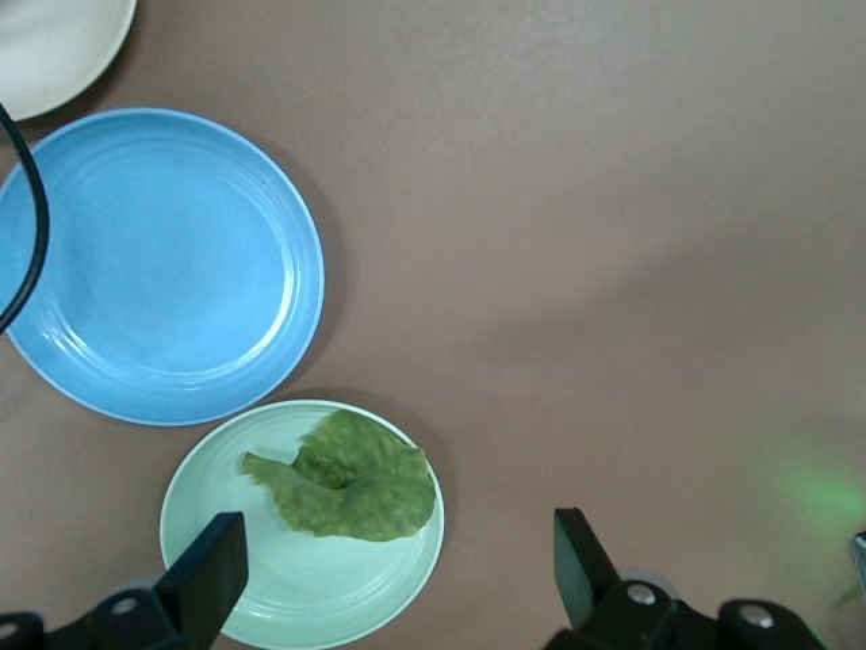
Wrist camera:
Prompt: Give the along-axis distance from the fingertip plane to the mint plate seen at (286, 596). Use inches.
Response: The mint plate seen at (286, 596): 8.7 inches.

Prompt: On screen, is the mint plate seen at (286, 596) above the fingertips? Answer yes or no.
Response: No.

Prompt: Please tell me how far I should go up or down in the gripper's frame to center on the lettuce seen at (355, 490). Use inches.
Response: For the arm to point straight at the lettuce seen at (355, 490), its up/down shift in the end effector's frame is 3.4 inches down.

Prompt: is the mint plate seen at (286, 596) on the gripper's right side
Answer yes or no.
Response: no

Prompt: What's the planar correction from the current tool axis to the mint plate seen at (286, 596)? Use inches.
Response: Move 4.0 inches to the left and 6.9 inches down.

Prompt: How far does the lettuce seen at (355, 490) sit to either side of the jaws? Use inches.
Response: Probably 1.8 inches to the left.

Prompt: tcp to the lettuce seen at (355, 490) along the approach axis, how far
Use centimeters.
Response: Approximately 21.2 centimeters.

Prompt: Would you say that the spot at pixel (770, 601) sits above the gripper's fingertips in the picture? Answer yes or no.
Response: No.

